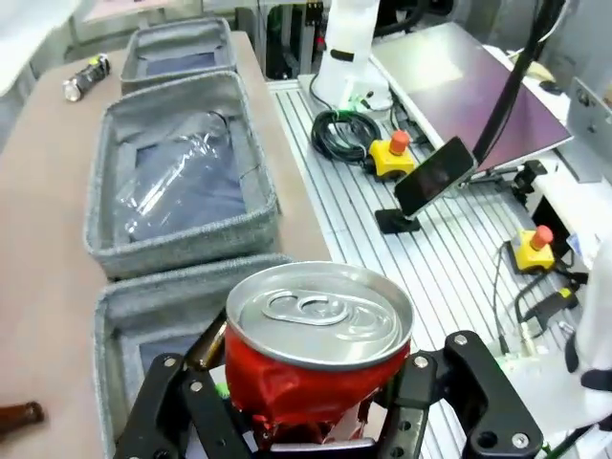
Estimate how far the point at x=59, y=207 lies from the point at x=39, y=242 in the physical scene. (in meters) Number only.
0.069
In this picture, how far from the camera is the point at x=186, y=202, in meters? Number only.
0.471
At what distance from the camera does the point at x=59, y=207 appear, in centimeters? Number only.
45.0
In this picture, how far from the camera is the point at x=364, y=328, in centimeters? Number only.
10.1
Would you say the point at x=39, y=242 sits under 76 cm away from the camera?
Yes
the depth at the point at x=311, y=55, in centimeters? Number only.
188.9
